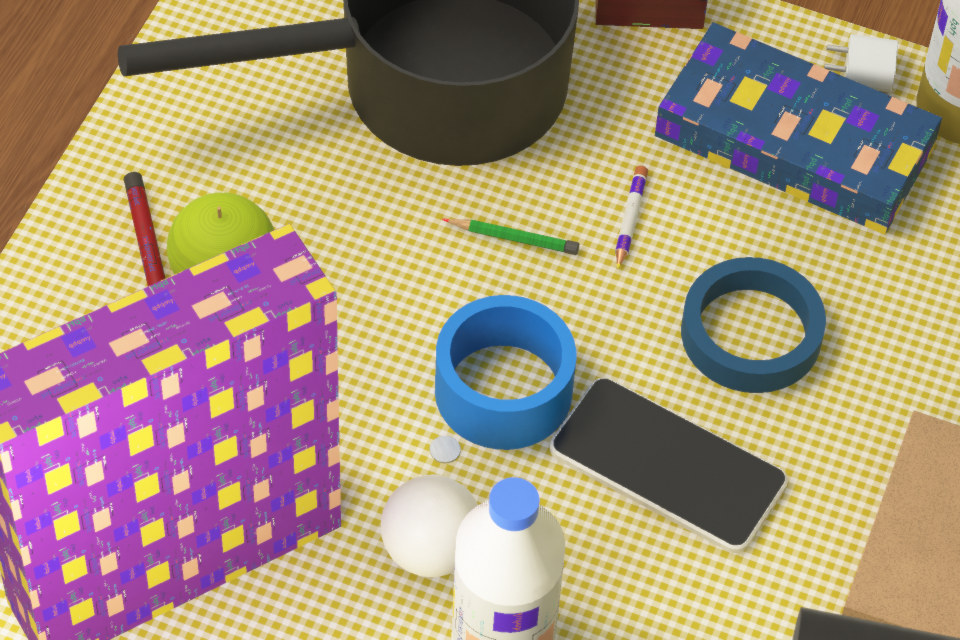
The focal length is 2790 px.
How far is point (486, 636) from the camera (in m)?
1.747
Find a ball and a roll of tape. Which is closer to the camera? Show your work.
Ball: at (425, 524), depth: about 178.9 cm
Roll of tape: at (762, 281), depth: about 196.8 cm
Depths: 178.9 < 196.8
Closer: ball
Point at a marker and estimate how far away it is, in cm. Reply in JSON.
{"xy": [144, 228], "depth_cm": 197.6}
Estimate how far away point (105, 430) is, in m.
1.613
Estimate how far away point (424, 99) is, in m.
1.974
